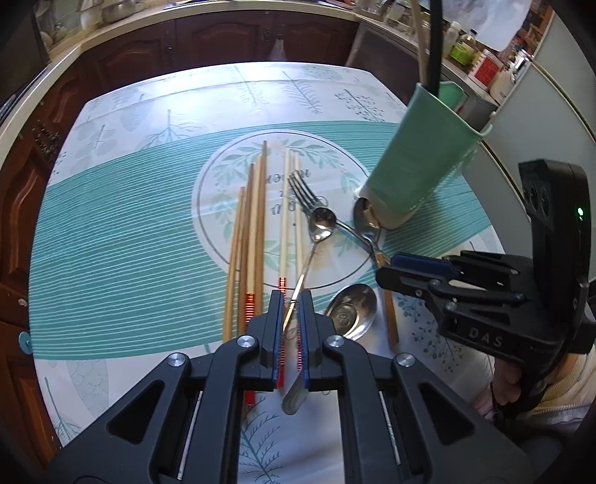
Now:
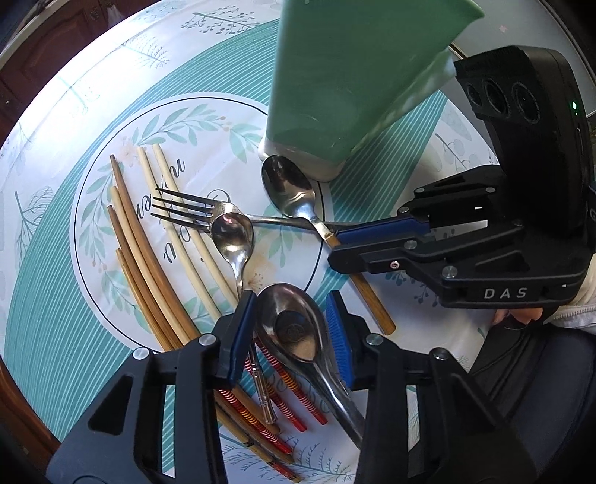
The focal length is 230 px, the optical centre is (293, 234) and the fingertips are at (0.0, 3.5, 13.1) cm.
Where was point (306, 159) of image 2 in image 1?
[381, 208]
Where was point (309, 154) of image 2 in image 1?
[383, 203]
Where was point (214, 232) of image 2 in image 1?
[313, 214]
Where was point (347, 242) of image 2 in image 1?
[395, 264]
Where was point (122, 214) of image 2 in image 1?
[258, 173]
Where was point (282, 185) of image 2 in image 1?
[364, 214]
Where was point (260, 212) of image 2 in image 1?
[343, 220]
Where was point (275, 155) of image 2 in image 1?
[365, 198]
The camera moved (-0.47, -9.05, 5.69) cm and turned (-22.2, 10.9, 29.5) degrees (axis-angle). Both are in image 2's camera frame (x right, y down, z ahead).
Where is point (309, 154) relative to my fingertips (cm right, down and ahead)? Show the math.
In image 1: (383, 203)
Lens distortion: small
Corrected for the turn = (383, 203) rotated by (22.2, -10.9, -29.5) degrees = (294, 73)
Shift in y = 73 − 154 = -81 px
Pixels from centre = 73 − 234 = -161 px
Depth = (focal length × move down − pixels from centre × move ahead) / shift = (230 × (-9.05) − (-161) × 5.69) / (-81) = (-2081.5 − (-916.09)) / (-81) = -1165.41 / (-81) = 14.4 cm
Right of the camera ≈ 1.0 cm
Down from the camera ≈ -5.2 cm
From the fingertips = (right, down, depth) − fingertips = (1.0, -5.2, 14.4) − (0.0, 3.5, 13.1) = (1.0, -8.7, 1.3) cm
Would the fingertips close on that exact spot? no
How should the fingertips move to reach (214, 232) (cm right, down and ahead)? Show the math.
In image 1: (313, 214)
Lens distortion: small
Corrected for the turn = (313, 214) rotated by (22.2, -10.9, -29.5) degrees = (231, 123)
Shift in y = 123 − 232 = -109 px
Pixels from centre = 123 − 234 = -111 px
Depth = (focal length × move down − pixels from centre × move ahead) / shift = (230 × (-9.05) − (-111) × 5.69) / (-109) = (-2081.5 − (-631.59)) / (-109) = -1449.91 / (-109) = 13.3 cm
Right of the camera ≈ -4.8 cm
Down from the camera ≈ -0.1 cm
From the fingertips = (right, down, depth) − fingertips = (-4.8, -0.1, 13.3) − (0.0, 3.5, 13.1) = (-4.8, -3.6, 0.2) cm
Would the fingertips close on that exact spot? no
